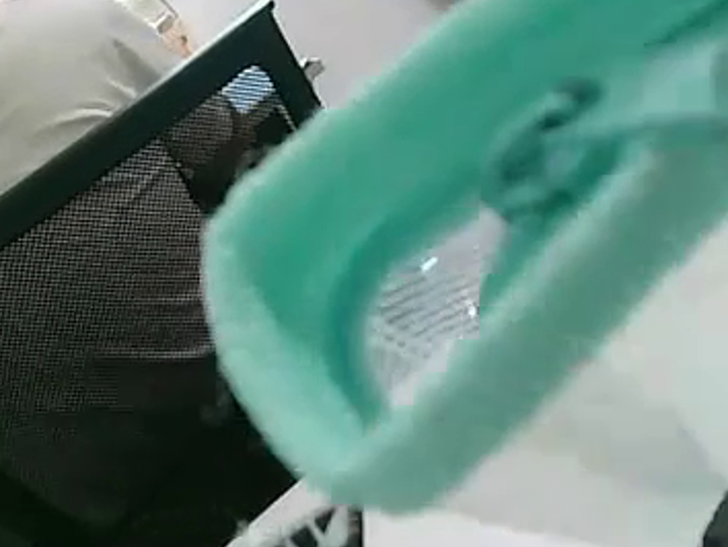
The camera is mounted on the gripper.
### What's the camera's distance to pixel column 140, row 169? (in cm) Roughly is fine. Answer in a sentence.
The camera sees pixel column 140, row 169 at a depth of 85 cm.

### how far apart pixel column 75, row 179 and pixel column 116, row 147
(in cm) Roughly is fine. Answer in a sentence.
A string stretched from pixel column 75, row 179 to pixel column 116, row 147 would measure 5 cm.

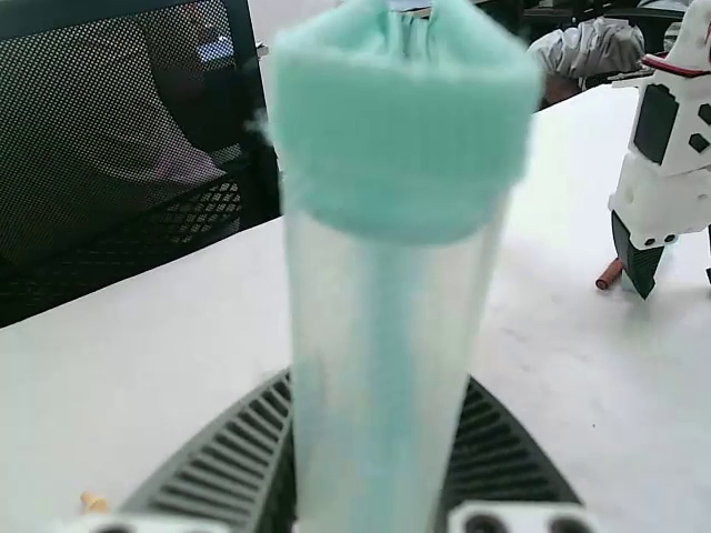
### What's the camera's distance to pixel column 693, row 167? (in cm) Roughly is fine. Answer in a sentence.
The camera sees pixel column 693, row 167 at a depth of 25 cm.

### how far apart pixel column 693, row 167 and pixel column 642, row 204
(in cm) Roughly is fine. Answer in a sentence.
A string stretched from pixel column 693, row 167 to pixel column 642, row 204 would measure 3 cm.

